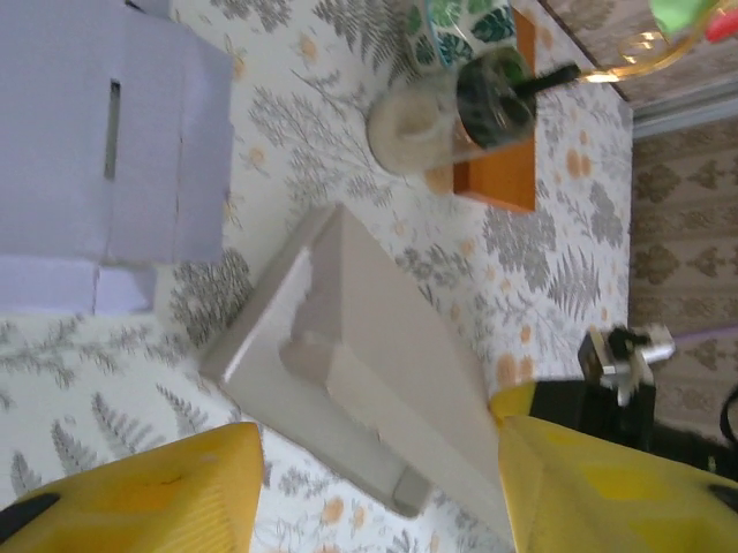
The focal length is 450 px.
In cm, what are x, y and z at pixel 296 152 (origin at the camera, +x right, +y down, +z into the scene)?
(-5.2, -8.5, 30.5)

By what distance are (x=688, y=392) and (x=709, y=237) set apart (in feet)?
0.790

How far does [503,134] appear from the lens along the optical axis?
11.14 inches

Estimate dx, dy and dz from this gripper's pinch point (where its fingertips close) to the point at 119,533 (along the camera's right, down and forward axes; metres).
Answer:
(-0.036, 0.000, -0.035)

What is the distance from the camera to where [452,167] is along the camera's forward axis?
1.374 ft

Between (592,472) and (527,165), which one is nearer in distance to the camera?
(592,472)

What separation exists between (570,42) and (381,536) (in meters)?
0.635

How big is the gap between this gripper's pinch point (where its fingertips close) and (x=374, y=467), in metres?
0.271

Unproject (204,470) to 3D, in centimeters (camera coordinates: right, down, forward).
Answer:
(-2.7, 3.1, 7.1)

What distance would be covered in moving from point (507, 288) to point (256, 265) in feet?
0.954

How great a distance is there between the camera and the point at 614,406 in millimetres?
309

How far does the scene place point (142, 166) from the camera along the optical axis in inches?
9.02

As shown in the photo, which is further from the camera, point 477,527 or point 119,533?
point 477,527

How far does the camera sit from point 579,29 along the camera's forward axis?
605 millimetres

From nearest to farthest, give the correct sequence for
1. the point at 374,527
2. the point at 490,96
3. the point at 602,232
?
the point at 490,96 < the point at 374,527 < the point at 602,232

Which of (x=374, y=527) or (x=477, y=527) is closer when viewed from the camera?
(x=374, y=527)

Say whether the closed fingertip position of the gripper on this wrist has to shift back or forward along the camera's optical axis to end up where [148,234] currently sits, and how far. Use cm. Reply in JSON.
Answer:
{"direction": "forward", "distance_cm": 13.6}

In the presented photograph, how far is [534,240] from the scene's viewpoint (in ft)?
1.696

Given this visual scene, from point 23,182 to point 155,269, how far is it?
0.226 feet

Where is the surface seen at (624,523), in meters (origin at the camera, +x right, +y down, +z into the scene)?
(0.032, 0.031, 0.056)

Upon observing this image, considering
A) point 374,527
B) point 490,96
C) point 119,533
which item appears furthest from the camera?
point 374,527

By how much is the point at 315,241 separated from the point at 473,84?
0.449ft

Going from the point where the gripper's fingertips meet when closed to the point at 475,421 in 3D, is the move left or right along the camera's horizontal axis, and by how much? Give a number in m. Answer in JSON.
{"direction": "right", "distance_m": 0.067}

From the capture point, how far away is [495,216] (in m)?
0.463

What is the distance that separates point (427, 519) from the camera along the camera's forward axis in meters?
0.381

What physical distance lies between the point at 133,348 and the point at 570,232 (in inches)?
20.64

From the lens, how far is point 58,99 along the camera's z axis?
20.9 cm
